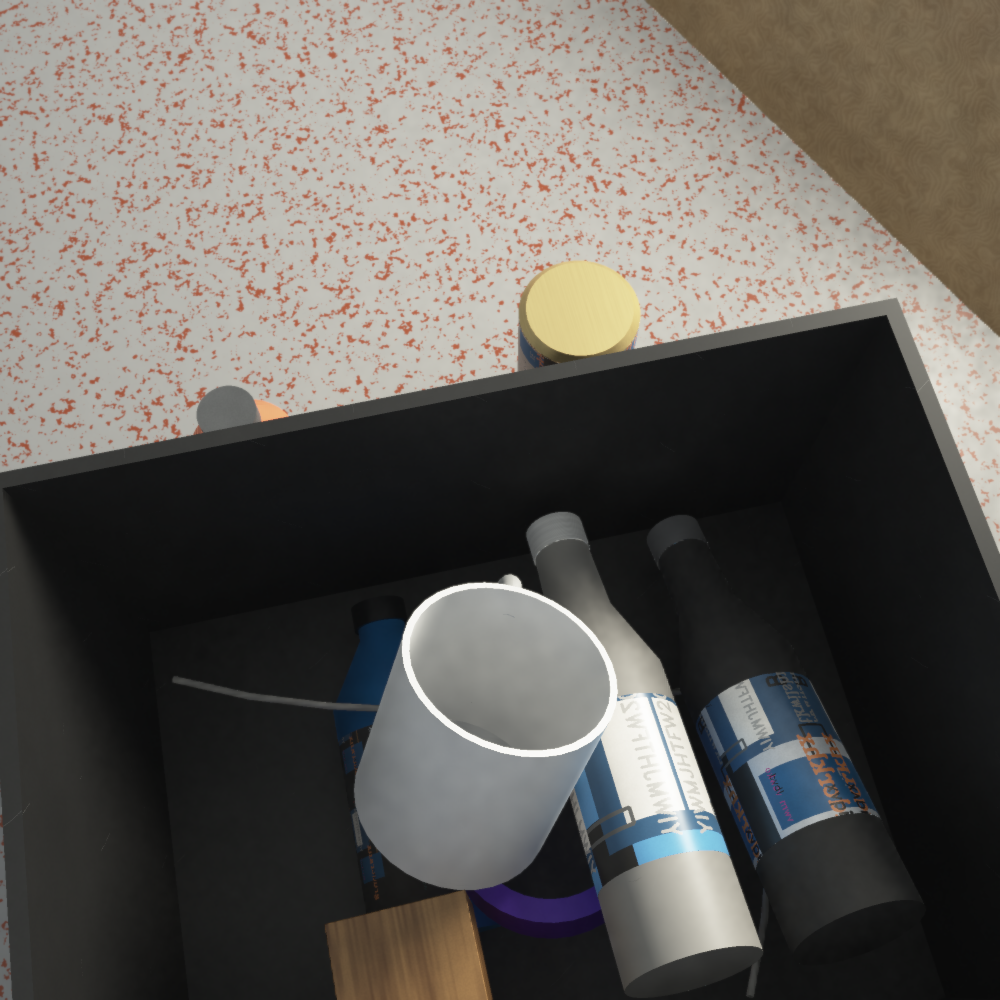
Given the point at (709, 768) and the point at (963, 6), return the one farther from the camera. point at (963, 6)
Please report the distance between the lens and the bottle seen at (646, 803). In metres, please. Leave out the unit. 0.502
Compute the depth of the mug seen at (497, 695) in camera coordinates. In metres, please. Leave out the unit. 0.558
